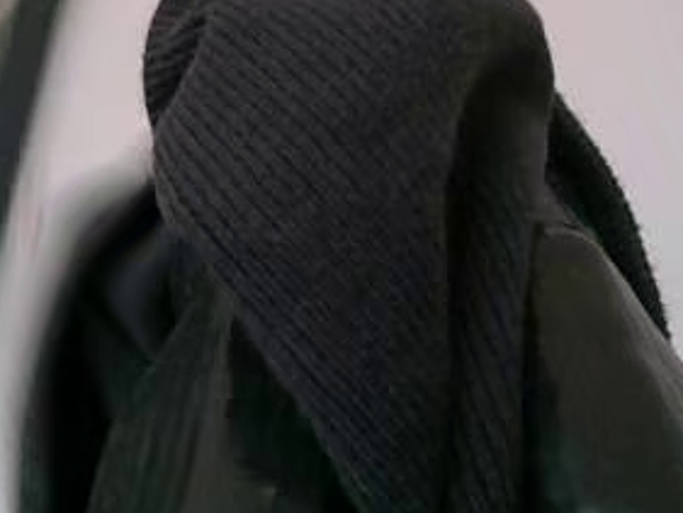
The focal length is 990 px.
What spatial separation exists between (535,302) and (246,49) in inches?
1.01

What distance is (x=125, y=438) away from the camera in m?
0.06

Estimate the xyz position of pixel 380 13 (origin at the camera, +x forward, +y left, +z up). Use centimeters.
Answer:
(6.6, -0.3, 1.7)

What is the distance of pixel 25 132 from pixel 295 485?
654mm

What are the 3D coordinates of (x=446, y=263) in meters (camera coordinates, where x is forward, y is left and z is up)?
(0.062, -0.006, 0.000)

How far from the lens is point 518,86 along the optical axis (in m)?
0.07

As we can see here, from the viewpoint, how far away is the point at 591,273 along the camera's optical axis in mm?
69

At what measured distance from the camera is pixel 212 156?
0.06m

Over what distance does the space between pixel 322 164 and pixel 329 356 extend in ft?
0.04

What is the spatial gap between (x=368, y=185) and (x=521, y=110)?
19mm

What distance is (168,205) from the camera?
0.07 m

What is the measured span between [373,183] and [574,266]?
0.02 meters

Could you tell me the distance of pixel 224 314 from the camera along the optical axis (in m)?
0.06

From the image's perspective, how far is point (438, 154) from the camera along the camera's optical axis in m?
0.06

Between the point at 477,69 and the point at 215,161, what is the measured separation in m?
0.02

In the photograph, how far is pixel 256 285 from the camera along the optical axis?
0.199ft

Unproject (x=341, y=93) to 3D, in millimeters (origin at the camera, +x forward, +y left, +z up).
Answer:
(62, 0, 10)

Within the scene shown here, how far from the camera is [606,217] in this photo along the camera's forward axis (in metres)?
0.09
